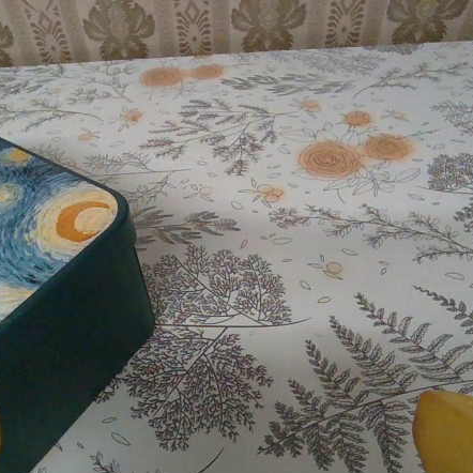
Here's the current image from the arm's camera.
Which way is the painted tin box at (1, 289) from the gripper, left or right?
A) left B) right

A

